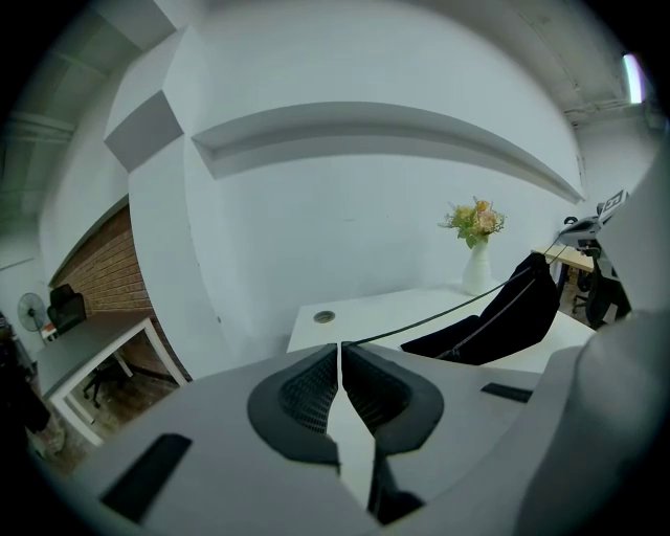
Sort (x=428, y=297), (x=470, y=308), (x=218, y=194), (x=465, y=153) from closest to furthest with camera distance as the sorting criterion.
1. (x=470, y=308)
2. (x=428, y=297)
3. (x=218, y=194)
4. (x=465, y=153)

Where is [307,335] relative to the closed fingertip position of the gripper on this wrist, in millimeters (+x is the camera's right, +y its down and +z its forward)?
(-86, 127, 287)

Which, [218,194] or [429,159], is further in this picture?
[429,159]

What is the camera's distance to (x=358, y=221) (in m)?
0.67

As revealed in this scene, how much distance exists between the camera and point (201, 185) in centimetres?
46.4

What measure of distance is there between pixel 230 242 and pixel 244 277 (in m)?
0.17

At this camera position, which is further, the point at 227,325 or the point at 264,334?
the point at 264,334

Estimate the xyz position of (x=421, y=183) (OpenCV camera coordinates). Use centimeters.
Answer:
(40.2, -39.9, 64.5)

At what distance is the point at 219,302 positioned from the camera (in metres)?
0.54

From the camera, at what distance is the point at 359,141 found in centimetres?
57.1

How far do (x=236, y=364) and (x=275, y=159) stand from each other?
2.992ft

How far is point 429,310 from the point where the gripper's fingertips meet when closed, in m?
0.42

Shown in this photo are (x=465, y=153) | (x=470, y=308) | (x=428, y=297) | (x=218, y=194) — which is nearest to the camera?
(x=470, y=308)

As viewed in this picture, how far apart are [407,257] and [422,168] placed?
0.44m

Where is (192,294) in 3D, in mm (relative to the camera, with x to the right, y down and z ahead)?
(-558, 105, 481)

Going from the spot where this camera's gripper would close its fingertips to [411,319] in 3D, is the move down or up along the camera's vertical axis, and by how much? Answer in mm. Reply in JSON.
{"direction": "down", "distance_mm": 91}

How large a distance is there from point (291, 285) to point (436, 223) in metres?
0.77

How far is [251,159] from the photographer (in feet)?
1.78

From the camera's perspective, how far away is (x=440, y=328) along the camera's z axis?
0.34 meters

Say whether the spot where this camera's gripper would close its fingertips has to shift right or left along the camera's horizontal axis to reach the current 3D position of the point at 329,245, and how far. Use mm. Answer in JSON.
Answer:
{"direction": "left", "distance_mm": 40}

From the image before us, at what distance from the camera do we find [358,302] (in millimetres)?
541

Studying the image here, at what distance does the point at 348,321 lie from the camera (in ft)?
1.44

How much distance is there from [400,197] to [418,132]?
1.186ft

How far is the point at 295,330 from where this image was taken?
42.6 cm

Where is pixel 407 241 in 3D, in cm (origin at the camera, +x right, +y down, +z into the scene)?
(34.0, -12.6, 71.2)

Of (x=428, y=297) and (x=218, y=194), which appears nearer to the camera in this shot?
(x=428, y=297)

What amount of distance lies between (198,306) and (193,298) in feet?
0.12
